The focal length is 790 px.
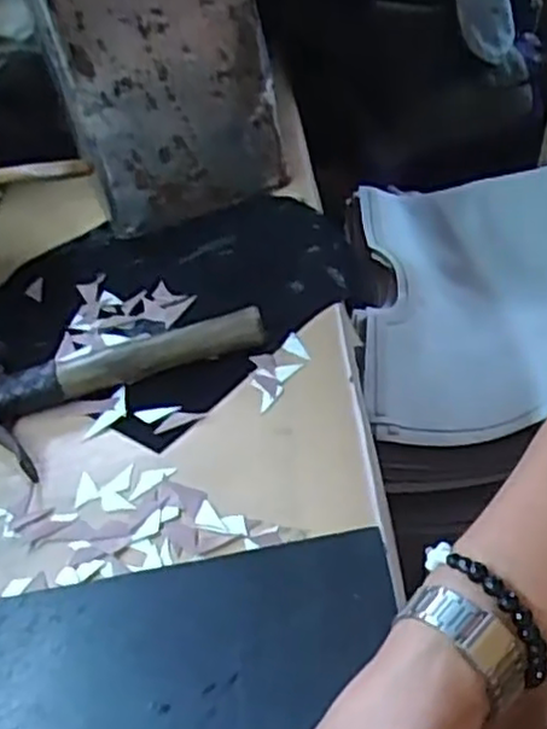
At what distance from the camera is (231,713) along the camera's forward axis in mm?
326

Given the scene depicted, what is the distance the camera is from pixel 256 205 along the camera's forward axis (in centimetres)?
67.7

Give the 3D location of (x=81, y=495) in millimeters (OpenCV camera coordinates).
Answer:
(-112, 78, 472)

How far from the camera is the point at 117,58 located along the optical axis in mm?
605

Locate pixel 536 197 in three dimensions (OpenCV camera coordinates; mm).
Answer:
(324, -202, 981)

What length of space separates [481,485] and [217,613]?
19.99 inches

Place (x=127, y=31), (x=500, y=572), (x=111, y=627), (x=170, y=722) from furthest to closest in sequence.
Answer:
(x=127, y=31) > (x=111, y=627) > (x=170, y=722) > (x=500, y=572)

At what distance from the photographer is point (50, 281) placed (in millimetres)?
640

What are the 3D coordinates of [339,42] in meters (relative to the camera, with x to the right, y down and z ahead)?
(0.077, -0.346, 0.925)

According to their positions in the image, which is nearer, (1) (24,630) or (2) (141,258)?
(1) (24,630)

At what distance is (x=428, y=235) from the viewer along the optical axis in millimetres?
1008

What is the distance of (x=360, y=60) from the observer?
0.963 metres

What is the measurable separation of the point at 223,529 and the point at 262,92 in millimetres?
370

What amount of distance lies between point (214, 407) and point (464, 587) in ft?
0.882

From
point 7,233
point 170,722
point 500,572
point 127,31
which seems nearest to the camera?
point 500,572

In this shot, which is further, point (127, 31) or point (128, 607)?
point (127, 31)

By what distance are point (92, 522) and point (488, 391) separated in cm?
49.6

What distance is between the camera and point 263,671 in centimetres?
33.6

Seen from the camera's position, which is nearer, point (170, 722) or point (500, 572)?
point (500, 572)

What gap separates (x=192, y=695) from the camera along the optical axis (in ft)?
1.103

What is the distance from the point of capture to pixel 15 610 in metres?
0.387

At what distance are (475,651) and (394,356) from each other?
0.615 metres

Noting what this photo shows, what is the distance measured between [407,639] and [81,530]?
249 mm
